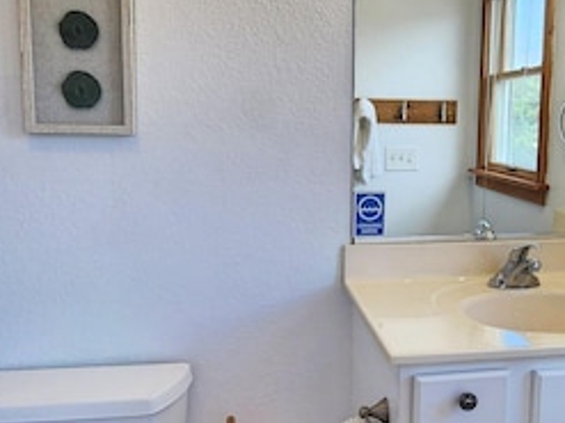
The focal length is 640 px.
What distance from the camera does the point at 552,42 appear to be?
1.65m

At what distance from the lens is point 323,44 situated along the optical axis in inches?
62.6

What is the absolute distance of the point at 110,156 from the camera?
1.60 m

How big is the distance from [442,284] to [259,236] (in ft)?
1.59

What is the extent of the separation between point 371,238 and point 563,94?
0.67 meters

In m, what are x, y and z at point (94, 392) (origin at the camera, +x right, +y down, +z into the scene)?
(-0.41, 0.41, 1.51)

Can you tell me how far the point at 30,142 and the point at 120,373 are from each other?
0.59m

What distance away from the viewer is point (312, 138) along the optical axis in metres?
1.62

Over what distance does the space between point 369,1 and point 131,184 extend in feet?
2.44

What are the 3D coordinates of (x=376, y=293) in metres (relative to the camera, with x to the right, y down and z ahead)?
(0.24, 0.20, 1.54)

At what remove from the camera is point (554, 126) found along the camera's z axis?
66.2 inches

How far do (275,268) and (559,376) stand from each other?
29.8 inches

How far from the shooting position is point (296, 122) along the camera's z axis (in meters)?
1.61

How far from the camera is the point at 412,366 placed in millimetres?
1160

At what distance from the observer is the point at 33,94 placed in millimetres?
1556

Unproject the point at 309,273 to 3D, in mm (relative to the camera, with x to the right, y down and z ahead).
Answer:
(81, 161, 1678)

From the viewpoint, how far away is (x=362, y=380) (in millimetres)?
1573

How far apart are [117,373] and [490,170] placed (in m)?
1.08
